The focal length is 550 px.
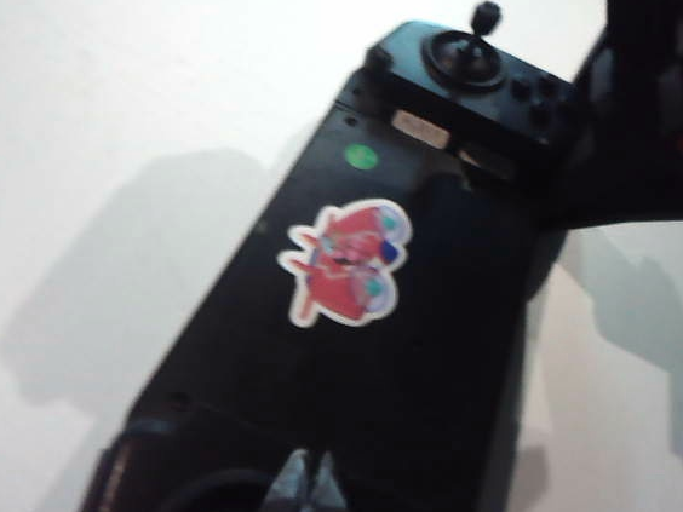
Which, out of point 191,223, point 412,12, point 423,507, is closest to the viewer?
point 423,507

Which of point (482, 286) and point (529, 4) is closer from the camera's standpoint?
point (482, 286)

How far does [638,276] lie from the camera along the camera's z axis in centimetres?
22.6

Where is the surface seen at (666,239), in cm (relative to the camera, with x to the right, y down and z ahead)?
(14.6, -0.8, 24.3)

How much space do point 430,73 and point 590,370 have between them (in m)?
0.12

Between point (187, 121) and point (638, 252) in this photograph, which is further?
point (638, 252)

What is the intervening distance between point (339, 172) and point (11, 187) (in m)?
0.10

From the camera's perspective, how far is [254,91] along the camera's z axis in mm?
212

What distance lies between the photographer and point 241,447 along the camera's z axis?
0.12m

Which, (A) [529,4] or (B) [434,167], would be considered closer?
(B) [434,167]

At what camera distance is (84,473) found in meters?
0.14

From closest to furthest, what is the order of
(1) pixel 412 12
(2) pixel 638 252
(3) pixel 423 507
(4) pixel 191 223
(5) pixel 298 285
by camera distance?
(3) pixel 423 507 < (5) pixel 298 285 < (4) pixel 191 223 < (2) pixel 638 252 < (1) pixel 412 12

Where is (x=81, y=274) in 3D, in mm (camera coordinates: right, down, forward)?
(-73, 5, 159)

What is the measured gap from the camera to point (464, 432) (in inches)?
5.31

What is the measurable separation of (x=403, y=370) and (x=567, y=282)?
0.340ft

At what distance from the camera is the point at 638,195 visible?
0.542 ft

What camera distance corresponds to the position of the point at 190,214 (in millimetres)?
178

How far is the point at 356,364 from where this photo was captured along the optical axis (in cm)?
13.8

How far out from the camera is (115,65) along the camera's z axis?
19.8 cm

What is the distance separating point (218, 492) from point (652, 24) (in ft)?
0.55

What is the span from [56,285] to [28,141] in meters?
0.05

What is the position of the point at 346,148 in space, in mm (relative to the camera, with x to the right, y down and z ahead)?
(2, -35, 177)

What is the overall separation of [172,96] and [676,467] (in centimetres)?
21.8
